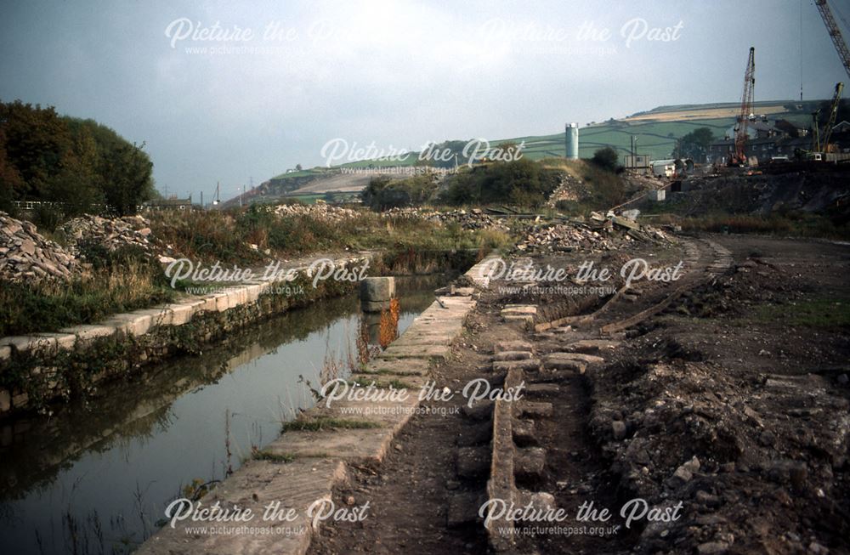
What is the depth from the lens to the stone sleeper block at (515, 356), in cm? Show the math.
Opposite edges: (493, 356), (532, 355)
Physical size parallel to the image plane ~ 40.4 cm
Size in pixels = sqrt((532 - 493)**2 + (356 - 355)**2) = 39 px
Focal length ~ 640 px
Depth = focal length * physical size / size in pixels = 640 * 40.4 / 39 = 663.0 cm
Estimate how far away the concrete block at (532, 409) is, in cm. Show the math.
Opposite edges: (516, 408), (553, 410)
Physical size parallel to the image plane ~ 29.4 cm
Size in pixels = sqrt((553 - 516)**2 + (410 - 408)**2) = 37 px
Depth = focal length * physical size / size in pixels = 640 * 29.4 / 37 = 508.5 cm
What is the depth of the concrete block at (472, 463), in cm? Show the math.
Opposite edges: (454, 463), (490, 463)
Physical size parallel to the image plane ~ 23.1 cm
Size in pixels = 490 - 454 = 36 px
Depth = focal length * physical size / size in pixels = 640 * 23.1 / 36 = 410.7 cm
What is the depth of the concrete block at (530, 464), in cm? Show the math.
Opposite edges: (514, 462), (546, 462)
Physical size parallel to the image plane ~ 19.7 cm
Size in pixels = 546 - 514 = 32 px
Depth = focal length * physical size / size in pixels = 640 * 19.7 / 32 = 394.0 cm
